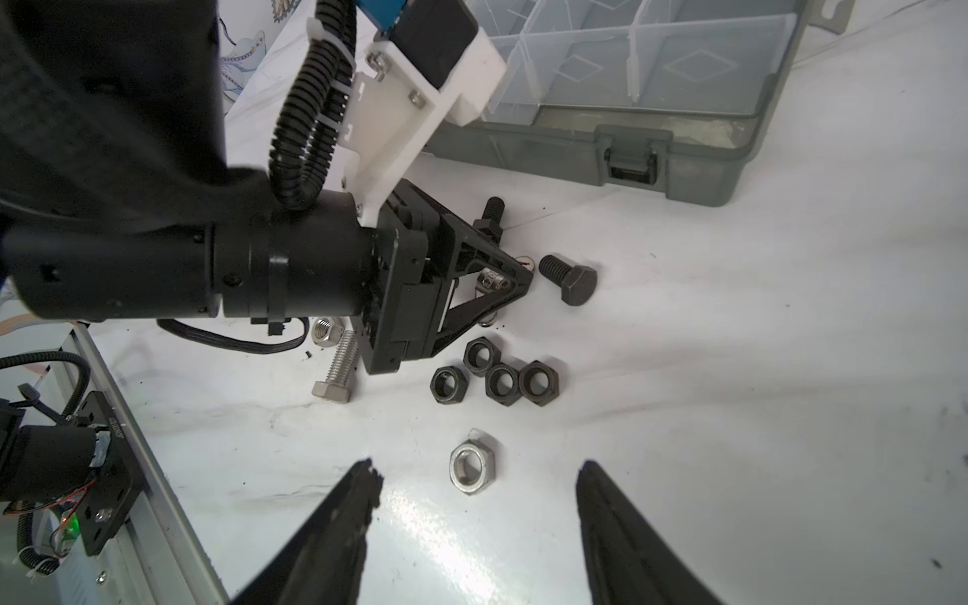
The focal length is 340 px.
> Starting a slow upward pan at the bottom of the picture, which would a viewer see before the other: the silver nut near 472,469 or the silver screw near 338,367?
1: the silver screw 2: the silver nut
2
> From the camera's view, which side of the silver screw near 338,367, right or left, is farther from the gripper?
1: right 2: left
2
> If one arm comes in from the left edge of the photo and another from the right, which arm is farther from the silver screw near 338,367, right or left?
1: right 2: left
1
